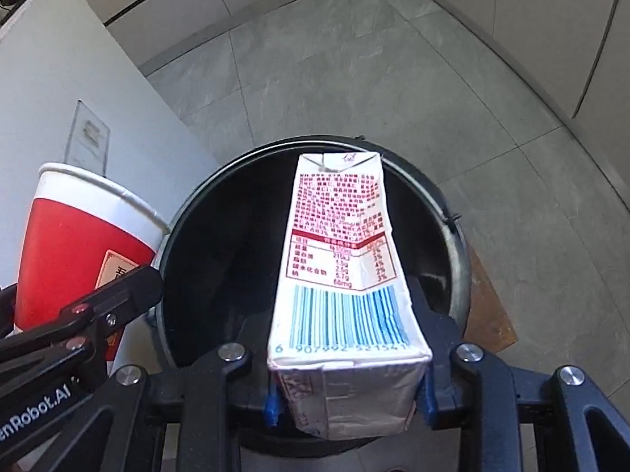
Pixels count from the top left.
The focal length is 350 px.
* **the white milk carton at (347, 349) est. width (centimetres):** 4
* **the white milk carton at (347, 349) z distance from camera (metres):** 0.07
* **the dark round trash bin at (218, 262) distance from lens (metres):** 0.31
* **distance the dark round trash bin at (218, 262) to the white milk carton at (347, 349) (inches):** 10
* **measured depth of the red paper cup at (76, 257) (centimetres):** 13
